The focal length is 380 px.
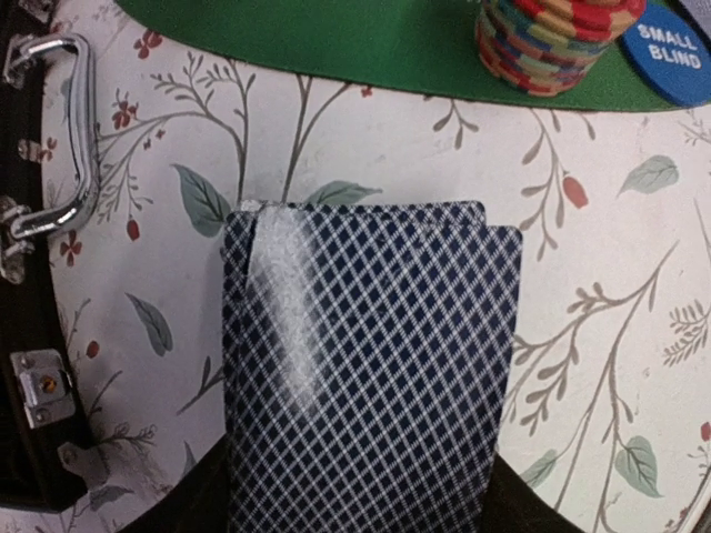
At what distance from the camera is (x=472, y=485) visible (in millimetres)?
67

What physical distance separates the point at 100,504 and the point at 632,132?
25.2 centimetres

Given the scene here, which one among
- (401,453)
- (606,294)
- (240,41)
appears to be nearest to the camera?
(401,453)

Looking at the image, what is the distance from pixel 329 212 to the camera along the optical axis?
6.9 centimetres

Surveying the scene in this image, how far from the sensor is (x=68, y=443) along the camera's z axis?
0.101 meters

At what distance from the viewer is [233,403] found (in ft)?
0.228

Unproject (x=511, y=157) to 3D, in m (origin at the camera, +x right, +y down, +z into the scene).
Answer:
(0.048, -0.031, 0.105)

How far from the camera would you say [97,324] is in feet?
0.392

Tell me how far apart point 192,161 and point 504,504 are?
0.132 m

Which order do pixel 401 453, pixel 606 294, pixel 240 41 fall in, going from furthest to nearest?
pixel 240 41 > pixel 606 294 > pixel 401 453

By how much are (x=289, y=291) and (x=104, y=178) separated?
0.356 feet

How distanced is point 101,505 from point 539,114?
22.6 cm

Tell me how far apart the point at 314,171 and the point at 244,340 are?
6.1 cm

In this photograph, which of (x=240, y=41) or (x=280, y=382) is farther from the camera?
(x=240, y=41)

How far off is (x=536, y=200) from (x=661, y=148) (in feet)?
0.188

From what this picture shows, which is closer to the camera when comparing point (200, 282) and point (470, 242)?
point (470, 242)

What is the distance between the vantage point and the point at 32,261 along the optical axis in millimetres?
114

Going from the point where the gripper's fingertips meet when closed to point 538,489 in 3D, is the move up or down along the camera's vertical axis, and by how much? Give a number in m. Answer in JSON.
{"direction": "down", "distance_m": 0.020}

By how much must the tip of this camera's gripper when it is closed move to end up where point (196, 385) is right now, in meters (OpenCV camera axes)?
(-0.051, -0.011, 0.018)

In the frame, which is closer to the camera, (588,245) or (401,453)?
(401,453)

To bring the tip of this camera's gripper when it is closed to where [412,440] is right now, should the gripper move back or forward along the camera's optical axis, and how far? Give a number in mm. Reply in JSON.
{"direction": "back", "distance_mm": 27}

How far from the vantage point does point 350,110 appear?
0.113 metres

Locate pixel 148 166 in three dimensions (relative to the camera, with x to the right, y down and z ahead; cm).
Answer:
(-7.4, -3.5, 12.2)

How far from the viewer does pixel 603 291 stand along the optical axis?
0.098m

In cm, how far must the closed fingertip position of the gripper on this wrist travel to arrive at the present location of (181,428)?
6.1

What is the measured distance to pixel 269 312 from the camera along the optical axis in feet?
0.226

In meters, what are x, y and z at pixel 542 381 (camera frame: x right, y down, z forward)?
(0.056, 0.035, 0.098)
